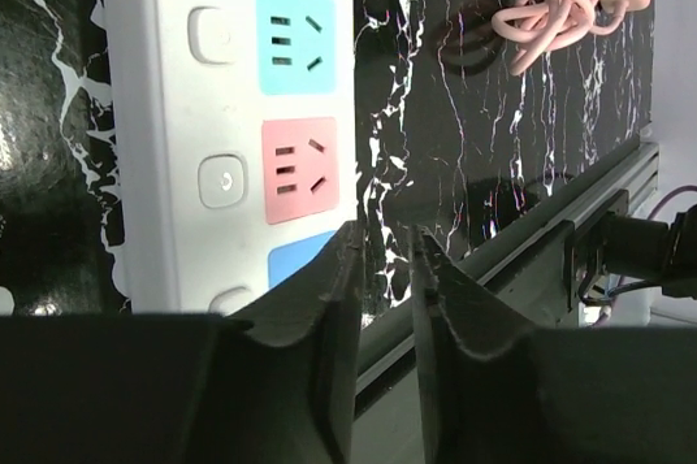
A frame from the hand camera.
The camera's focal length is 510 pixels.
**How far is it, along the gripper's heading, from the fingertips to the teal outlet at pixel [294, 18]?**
61 millimetres in the pointing direction.

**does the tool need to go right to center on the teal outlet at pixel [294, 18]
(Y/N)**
N

